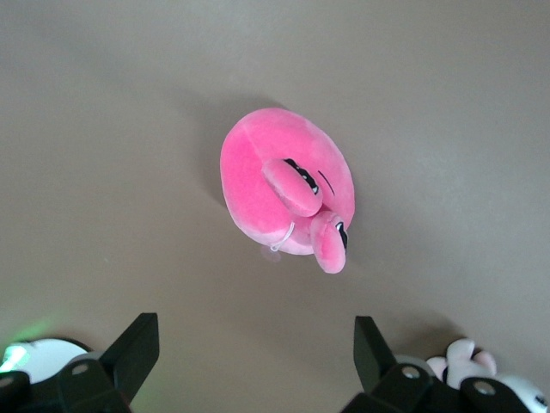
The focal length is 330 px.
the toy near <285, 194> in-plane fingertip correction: Right 2 centimetres / up 7 centimetres
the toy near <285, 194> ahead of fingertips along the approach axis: 12 centimetres
